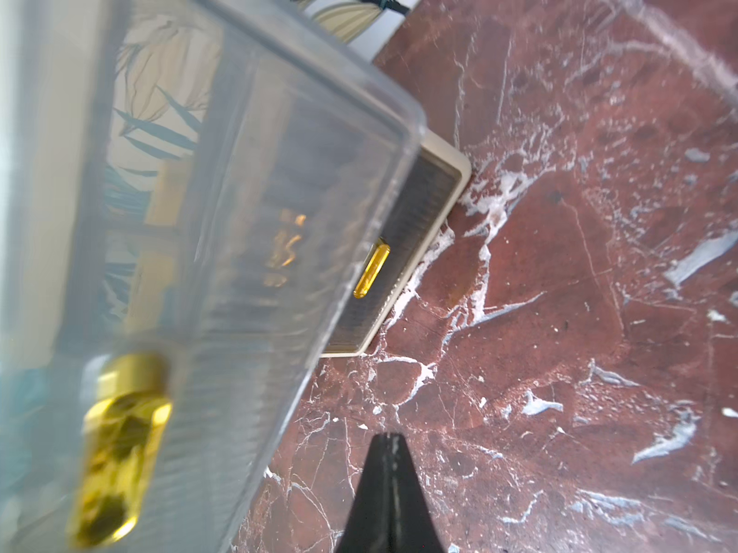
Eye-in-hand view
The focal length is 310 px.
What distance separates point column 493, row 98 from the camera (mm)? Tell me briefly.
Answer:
250 millimeters.
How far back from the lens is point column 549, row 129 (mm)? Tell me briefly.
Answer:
Approximately 210 millimeters.
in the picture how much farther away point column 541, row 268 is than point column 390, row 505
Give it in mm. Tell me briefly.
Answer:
I'd say 135 millimeters.
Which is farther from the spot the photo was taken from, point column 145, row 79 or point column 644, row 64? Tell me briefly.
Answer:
Point column 644, row 64, it's more distant.
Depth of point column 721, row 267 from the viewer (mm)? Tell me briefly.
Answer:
Looks like 139 millimeters.
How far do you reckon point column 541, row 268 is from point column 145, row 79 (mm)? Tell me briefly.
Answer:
It's about 217 millimeters.
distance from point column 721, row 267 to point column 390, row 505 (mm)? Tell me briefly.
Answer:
Looks like 185 millimeters.
